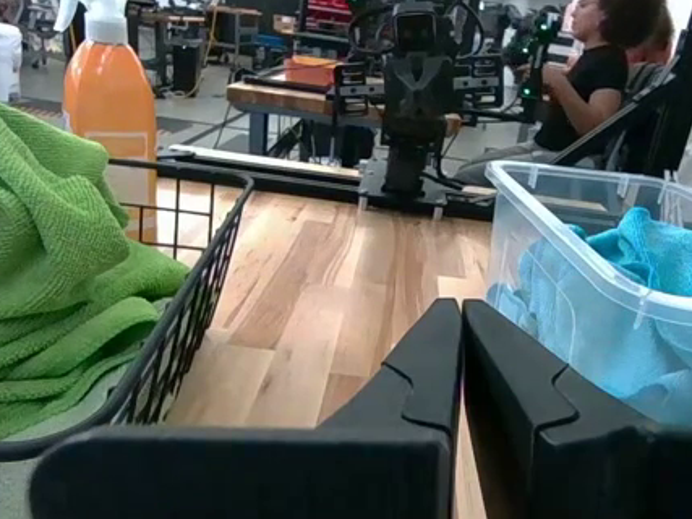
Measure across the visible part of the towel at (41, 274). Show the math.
Actual size ≈ 14.6 cm
Endpoints: (41, 122), (41, 420)
Size in the image = 420 - 122 = 298 px
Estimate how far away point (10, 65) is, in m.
4.367
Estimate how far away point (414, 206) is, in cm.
76.0
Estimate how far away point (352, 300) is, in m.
0.500
